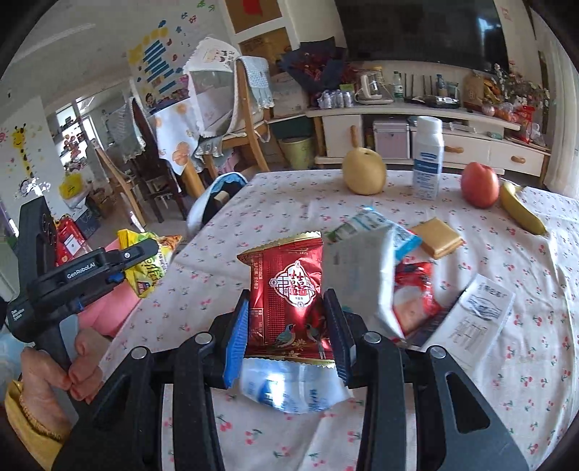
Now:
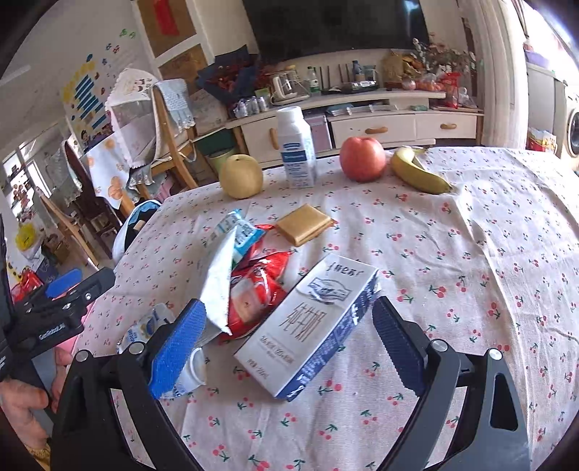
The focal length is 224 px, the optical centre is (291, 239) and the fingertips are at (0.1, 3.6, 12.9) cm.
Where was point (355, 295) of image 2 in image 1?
[504, 314]
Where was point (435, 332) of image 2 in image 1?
[535, 353]
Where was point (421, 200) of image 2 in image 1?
[525, 238]
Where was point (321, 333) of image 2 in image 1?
[485, 346]
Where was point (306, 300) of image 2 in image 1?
[468, 315]
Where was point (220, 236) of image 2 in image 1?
[363, 232]
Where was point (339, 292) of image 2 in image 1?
[493, 310]
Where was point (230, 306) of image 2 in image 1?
[394, 312]
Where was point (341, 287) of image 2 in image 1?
[493, 306]
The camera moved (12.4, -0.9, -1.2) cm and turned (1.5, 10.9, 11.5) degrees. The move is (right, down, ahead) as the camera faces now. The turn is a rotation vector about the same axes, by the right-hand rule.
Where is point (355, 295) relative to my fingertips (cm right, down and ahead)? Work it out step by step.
Match in image 1: (504, 314)
Lens distortion: too large to triangulate
Depth by eye ≈ 16.4 cm
Right of the camera ≈ 4.9 cm
Down from the camera ≈ 4.3 cm
From the fingertips = (right, down, depth) − fingertips = (4.9, 4.3, 16.4) − (0.1, 3.6, 12.9) = (4.8, 0.7, 3.5) cm
Would the fingertips close on that exact spot? no
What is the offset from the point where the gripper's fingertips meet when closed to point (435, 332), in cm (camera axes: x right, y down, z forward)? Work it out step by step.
Match in image 1: (535, 353)
Lens distortion: too large to triangulate
Depth by eye ≈ 15.0 cm
Right of the camera ≈ 12.4 cm
Down from the camera ≈ 7.9 cm
From the fingertips = (right, down, depth) − fingertips = (12.4, 7.9, 15.0) − (0.1, 3.6, 12.9) = (12.3, 4.3, 2.1) cm
Would the fingertips close on that exact spot? no
